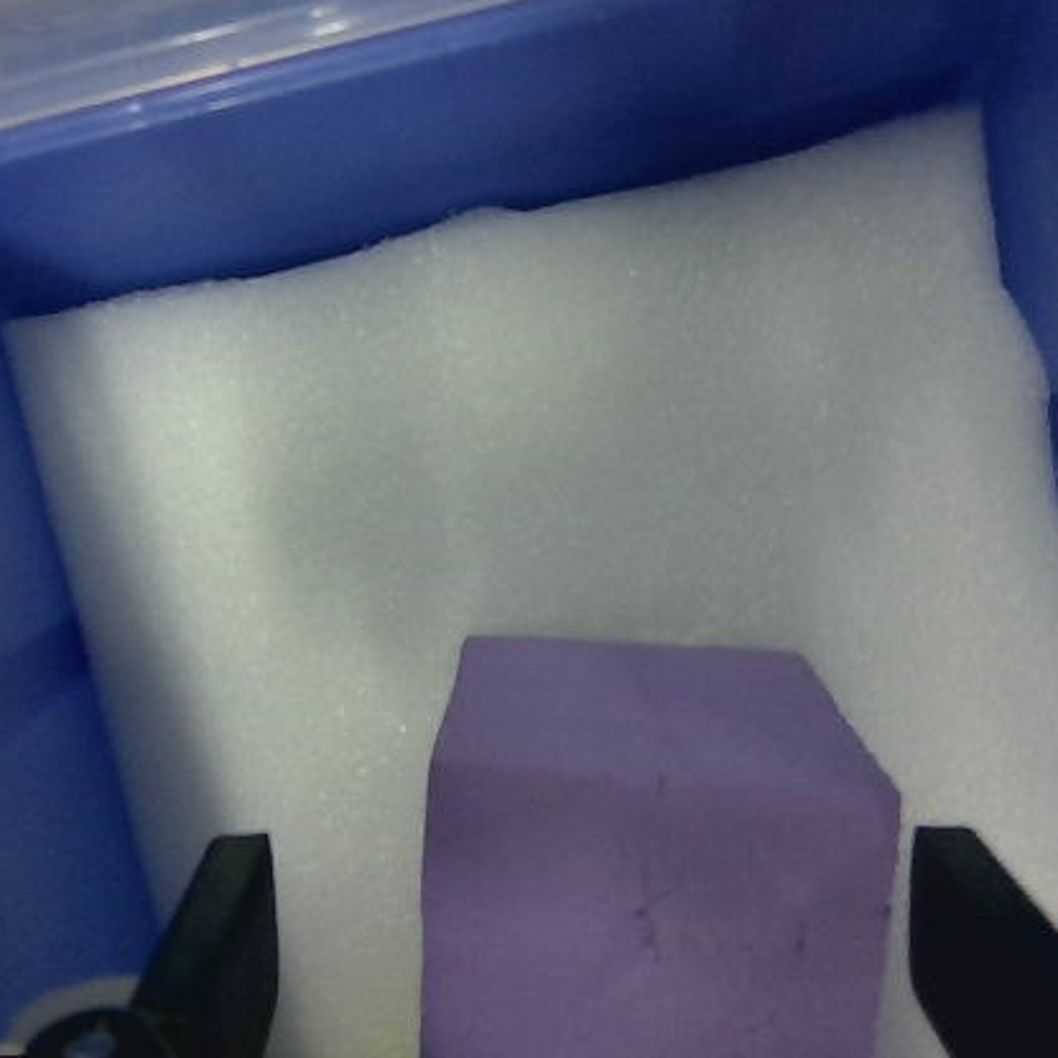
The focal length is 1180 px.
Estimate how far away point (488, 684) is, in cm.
18.1
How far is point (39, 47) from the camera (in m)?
0.170
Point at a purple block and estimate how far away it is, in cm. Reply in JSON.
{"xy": [666, 855], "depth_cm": 14.8}
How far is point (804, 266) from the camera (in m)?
0.199
